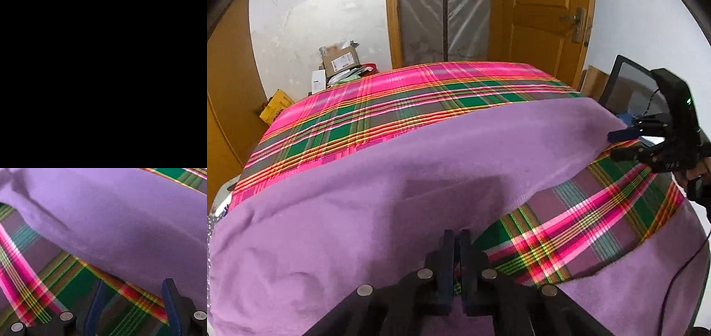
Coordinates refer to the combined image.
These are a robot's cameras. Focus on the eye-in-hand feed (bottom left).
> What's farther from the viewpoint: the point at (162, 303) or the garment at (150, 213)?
I think the garment at (150, 213).
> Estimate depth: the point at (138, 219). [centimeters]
Approximately 16.6 centimeters.
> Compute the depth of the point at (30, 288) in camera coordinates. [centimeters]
Maybe 14.8 centimeters.
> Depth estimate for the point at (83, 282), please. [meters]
Somewhere near 0.146 meters.
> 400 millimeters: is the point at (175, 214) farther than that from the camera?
Nope
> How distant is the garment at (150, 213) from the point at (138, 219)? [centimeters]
Around 1.5 centimeters.
